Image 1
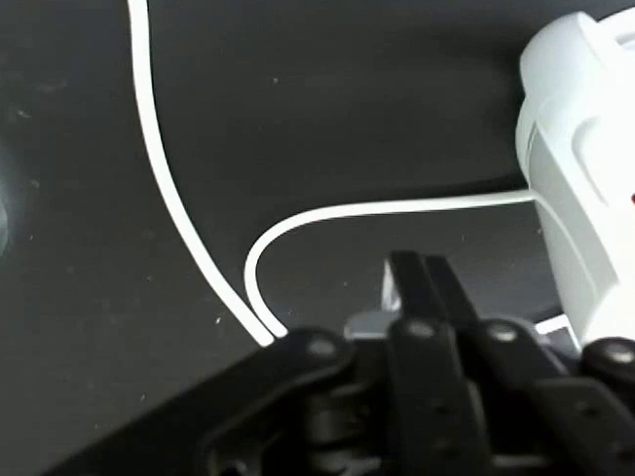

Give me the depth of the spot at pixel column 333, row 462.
Approx. 0.125 metres
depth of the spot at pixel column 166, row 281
Approx. 0.501 metres
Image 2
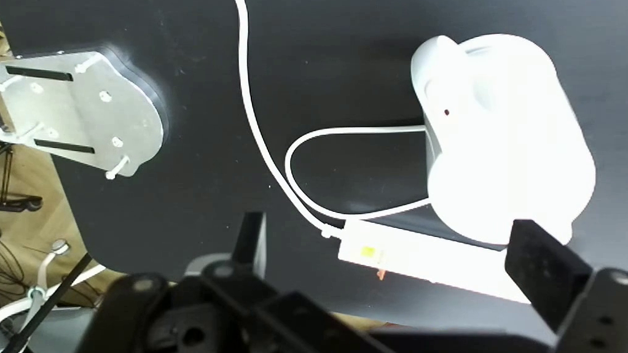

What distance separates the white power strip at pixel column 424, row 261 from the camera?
Approx. 0.658 metres
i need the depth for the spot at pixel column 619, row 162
Approx. 0.528 metres
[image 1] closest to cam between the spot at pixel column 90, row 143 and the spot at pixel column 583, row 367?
The spot at pixel column 583, row 367
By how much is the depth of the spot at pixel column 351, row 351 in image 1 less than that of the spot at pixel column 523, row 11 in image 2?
0.330 metres
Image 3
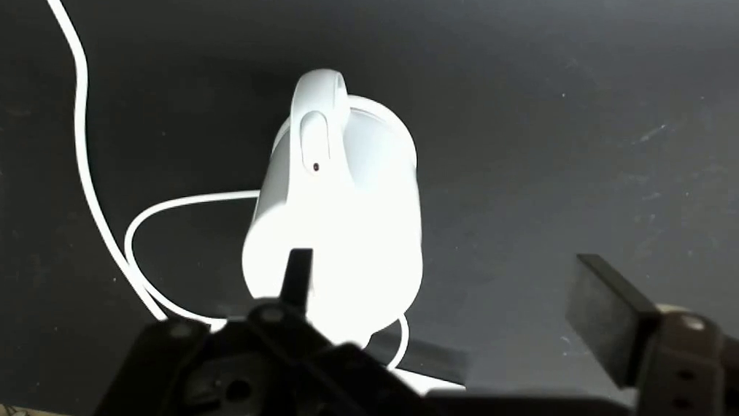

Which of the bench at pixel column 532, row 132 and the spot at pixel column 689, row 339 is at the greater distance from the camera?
The bench at pixel column 532, row 132
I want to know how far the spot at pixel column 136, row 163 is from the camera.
Approx. 0.515 metres
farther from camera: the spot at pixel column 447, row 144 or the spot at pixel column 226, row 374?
The spot at pixel column 447, row 144
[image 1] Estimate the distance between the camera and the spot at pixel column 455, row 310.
Approx. 0.142 metres
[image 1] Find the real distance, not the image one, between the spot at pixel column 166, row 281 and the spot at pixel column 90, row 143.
Approx. 0.115 metres
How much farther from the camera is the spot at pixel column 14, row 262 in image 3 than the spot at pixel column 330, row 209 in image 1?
0.129 metres
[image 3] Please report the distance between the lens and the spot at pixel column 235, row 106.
Approx. 0.487 metres
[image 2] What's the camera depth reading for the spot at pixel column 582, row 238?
Approx. 0.598 metres
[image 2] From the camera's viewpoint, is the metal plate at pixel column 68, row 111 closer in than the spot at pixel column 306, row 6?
No
